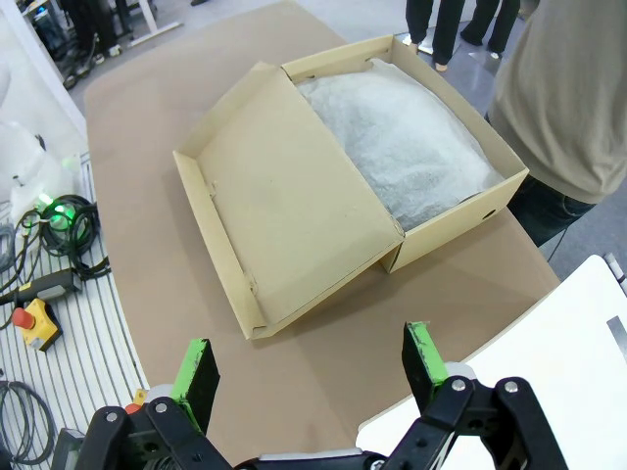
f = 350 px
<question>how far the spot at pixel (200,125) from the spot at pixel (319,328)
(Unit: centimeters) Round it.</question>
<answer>I'd say 36 centimeters.</answer>
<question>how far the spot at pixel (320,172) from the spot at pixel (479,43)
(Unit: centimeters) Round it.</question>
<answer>I'd say 257 centimeters.</answer>
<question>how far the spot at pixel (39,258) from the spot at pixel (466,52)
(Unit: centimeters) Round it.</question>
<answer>I'd say 268 centimeters.</answer>
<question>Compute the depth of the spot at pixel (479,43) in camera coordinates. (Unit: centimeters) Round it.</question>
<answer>The camera is 217 centimeters from the spot at pixel (479,43).</answer>
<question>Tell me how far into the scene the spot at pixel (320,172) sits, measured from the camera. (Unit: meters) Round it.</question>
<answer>Somewhere near 0.43 meters.</answer>
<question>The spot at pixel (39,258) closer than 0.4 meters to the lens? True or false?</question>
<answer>false</answer>
